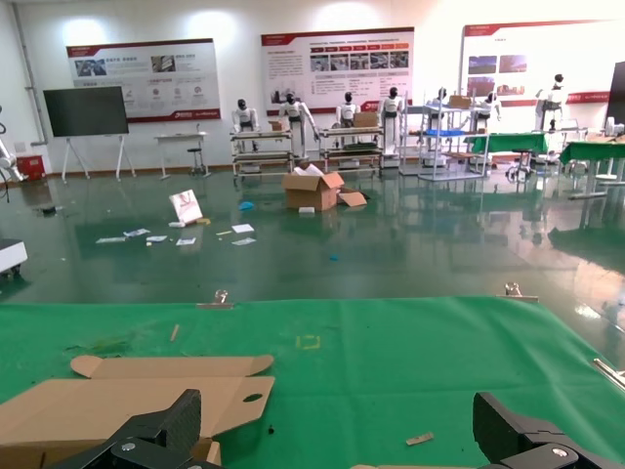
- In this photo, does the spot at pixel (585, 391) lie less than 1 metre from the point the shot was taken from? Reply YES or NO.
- YES.
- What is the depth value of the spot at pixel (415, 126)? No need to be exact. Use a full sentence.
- From where the picture was taken, the spot at pixel (415, 126) is about 6.7 metres away.
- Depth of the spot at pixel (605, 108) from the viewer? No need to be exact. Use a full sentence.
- The spot at pixel (605, 108) has a depth from the camera of 6.3 metres.
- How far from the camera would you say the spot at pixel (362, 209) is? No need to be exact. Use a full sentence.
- The z-distance from the camera to the spot at pixel (362, 209) is 4.7 metres.
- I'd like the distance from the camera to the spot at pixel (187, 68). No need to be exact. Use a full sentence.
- From the lens, the spot at pixel (187, 68) is about 6.5 metres away.
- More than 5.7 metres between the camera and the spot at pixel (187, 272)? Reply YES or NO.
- NO.
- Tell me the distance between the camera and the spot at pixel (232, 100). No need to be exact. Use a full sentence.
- In camera coordinates, the spot at pixel (232, 100) has a depth of 6.8 metres.
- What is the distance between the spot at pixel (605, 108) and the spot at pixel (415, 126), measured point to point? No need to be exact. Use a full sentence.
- Going straight from the spot at pixel (605, 108) to the spot at pixel (415, 126) covers 3.1 metres.
